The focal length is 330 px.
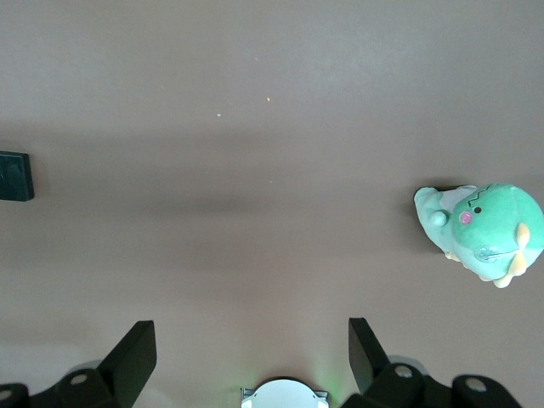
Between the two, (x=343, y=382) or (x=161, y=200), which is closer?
(x=161, y=200)

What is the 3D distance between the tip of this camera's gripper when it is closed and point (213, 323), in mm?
535

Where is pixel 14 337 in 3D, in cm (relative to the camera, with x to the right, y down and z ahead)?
(-54.9, 27.9, 69.1)

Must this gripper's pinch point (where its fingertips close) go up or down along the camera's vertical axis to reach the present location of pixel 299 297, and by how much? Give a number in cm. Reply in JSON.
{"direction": "down", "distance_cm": 11.6}

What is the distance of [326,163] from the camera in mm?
543

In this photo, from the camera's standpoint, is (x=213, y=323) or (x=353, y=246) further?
(x=213, y=323)

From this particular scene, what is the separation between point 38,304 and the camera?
661 mm

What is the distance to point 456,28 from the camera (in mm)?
470

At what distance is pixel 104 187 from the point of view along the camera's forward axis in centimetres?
57.2

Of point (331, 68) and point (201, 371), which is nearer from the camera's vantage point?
point (331, 68)

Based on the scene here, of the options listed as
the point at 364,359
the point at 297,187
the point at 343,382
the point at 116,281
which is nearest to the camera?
the point at 364,359

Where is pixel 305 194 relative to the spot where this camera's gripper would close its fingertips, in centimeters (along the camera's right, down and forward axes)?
(6.4, -7.9, 39.7)

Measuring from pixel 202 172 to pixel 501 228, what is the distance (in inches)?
17.10

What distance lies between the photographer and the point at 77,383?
0.100 meters

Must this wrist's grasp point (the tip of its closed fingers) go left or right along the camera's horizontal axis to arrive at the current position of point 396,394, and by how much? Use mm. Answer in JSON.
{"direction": "right", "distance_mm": 46}

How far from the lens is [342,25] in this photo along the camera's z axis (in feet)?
1.560

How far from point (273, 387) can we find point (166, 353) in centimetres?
23.6

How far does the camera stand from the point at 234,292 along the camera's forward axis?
0.631m

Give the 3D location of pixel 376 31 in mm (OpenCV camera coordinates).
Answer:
(150, -254, 476)

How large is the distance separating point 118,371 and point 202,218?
47.6cm

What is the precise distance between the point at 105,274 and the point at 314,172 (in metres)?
0.443

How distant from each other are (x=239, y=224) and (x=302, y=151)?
0.169m

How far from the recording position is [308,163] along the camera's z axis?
1.784ft

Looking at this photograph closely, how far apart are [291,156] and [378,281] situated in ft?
0.939

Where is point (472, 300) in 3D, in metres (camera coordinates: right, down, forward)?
(0.375, 0.180, 0.617)

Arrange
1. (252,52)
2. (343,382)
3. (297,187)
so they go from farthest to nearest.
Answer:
(343,382) → (297,187) → (252,52)

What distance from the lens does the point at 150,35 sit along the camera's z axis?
1.606ft
